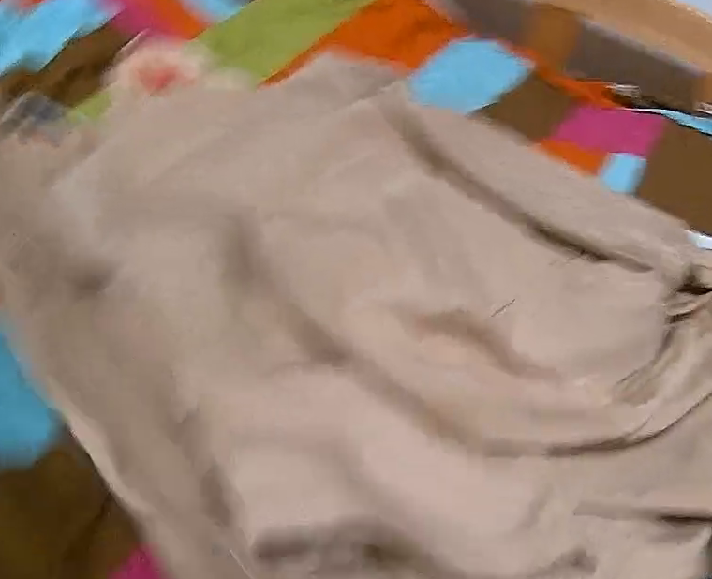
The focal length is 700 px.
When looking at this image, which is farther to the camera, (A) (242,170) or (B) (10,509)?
(A) (242,170)

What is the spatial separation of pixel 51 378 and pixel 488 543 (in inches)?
8.04

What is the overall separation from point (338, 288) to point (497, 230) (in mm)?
105

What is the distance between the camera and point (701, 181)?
551mm

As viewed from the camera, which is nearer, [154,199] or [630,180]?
[154,199]

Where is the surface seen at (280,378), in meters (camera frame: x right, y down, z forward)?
(-0.035, 0.040, 0.320)

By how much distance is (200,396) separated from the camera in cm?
29.2

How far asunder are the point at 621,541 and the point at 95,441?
0.222 m

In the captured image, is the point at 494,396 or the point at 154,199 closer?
the point at 494,396

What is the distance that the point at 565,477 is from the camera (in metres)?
0.294

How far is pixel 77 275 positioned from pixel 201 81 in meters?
0.306

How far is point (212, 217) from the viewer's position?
0.390m

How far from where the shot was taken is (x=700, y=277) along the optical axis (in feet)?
1.344

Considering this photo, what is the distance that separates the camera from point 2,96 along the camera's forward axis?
0.487 metres

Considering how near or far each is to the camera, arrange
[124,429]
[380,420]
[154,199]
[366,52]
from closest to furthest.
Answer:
1. [124,429]
2. [380,420]
3. [154,199]
4. [366,52]

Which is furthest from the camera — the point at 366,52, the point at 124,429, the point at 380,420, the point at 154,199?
the point at 366,52

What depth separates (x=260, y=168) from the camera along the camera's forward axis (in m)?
0.444

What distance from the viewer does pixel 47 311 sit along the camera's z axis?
1.081 ft

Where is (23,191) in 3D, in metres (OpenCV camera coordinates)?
(-0.210, -0.068, 0.407)

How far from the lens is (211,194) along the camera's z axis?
422mm

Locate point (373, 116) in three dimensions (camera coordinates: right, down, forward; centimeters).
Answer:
(0.9, -11.7, 46.7)

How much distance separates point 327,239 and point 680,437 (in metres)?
0.205

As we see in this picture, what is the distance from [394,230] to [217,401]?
13.4 cm
